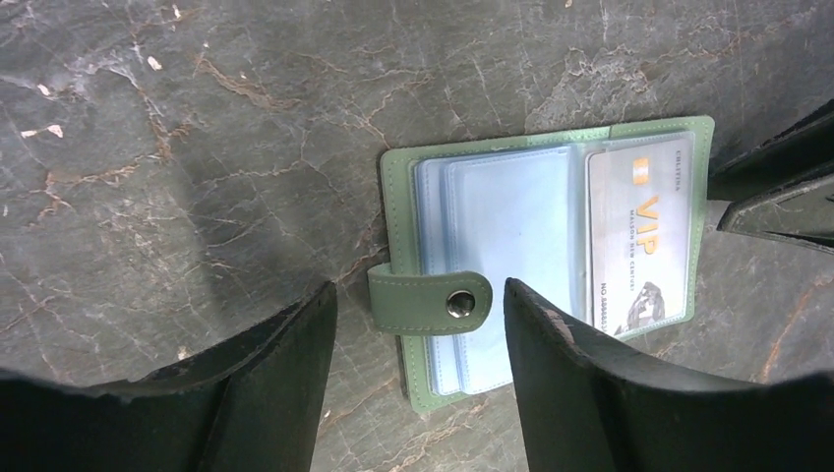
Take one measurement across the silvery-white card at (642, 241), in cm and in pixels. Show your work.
Actual span ~ 8.7 cm
Edge pixels: (639, 146), (645, 330)
Span in pixels = sqrt((645 - 639)**2 + (330 - 146)**2) = 184 px
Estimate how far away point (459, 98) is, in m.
0.16
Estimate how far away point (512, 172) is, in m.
0.16
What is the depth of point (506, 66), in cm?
16.1
